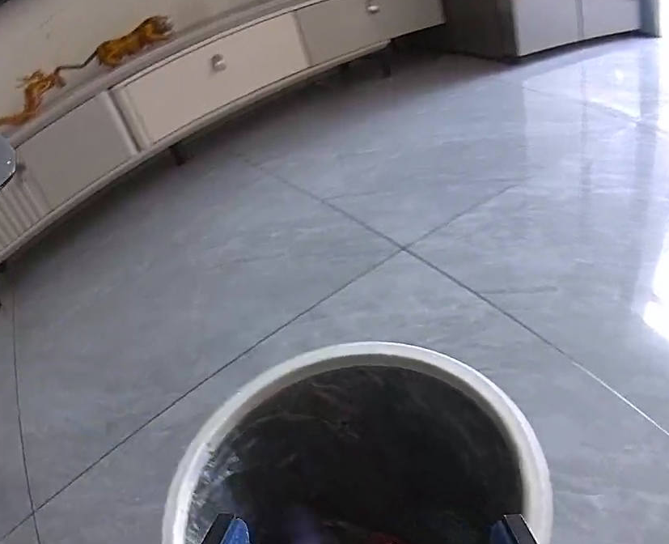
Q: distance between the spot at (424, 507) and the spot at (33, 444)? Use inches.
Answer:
29.9 inches
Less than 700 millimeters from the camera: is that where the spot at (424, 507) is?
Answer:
yes
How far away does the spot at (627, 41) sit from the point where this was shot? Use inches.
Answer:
68.8 inches
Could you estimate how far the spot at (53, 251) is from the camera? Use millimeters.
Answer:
1370 millimeters
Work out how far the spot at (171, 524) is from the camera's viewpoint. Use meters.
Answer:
0.286 meters
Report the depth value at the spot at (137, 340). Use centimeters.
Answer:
89.8 centimeters
